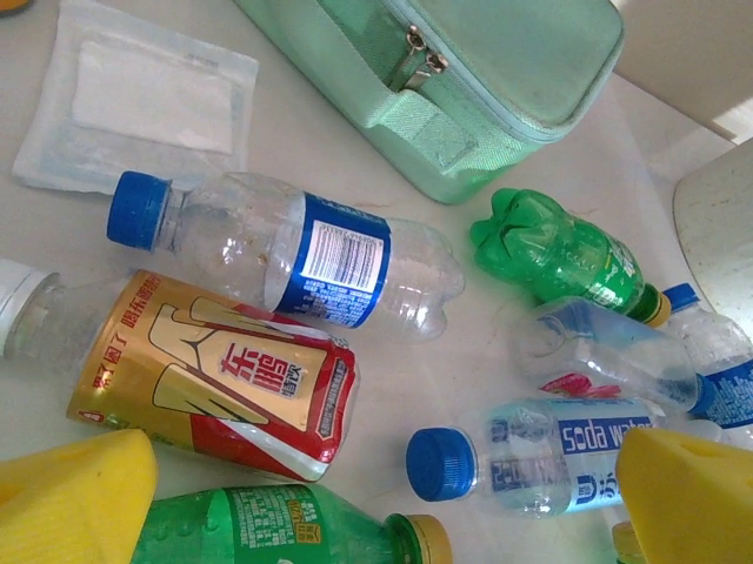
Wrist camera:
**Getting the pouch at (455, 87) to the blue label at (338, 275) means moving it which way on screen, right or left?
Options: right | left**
left

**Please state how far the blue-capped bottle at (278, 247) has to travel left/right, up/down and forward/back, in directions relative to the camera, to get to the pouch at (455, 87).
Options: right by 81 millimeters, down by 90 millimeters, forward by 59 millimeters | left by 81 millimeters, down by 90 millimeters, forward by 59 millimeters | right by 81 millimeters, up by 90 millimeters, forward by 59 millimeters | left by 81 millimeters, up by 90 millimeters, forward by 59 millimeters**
right by 81 millimeters, up by 90 millimeters, forward by 59 millimeters

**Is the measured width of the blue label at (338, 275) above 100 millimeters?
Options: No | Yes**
No

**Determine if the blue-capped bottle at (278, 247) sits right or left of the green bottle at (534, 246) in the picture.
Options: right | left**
left

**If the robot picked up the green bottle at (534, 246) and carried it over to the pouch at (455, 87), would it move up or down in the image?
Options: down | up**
up

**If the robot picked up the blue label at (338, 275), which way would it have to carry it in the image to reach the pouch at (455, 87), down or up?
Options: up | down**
up

